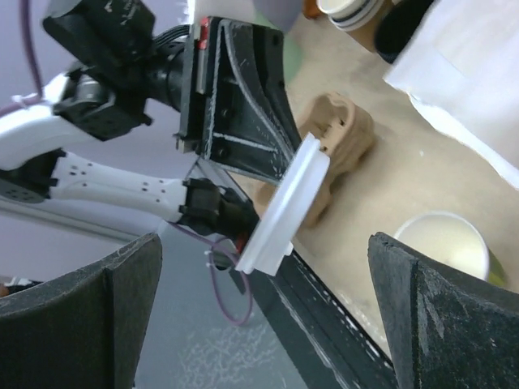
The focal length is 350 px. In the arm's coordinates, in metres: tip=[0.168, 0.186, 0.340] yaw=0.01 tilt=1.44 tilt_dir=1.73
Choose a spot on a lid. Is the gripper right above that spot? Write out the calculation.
Lid: pixel (287, 203)
Spot straight below the gripper: (505, 319)
Offset right in the picture ~ 0.002 m
Offset up in the picture ~ 0.019 m
Picture right, in the arm's axes = (cos(yaw), sin(yaw)) = (cos(0.01), sin(0.01)) = (1.000, 0.010)
Picture up, in the arm's axes = (-sin(yaw), cos(yaw)) = (-0.010, 1.000)
Move = offset right * picture right + offset up * picture up = 0.002 * (1.000, 0.010) + 0.019 * (-0.010, 1.000) = (0.002, 0.019) m
Target = tip + move = (0.168, 0.186) + (0.002, 0.019) = (0.170, 0.205) m
Length of the move = sqrt(0.002**2 + 0.019**2) = 0.019 m
Lined up (within 0.02 m)? 0.019 < 0.02, so yes
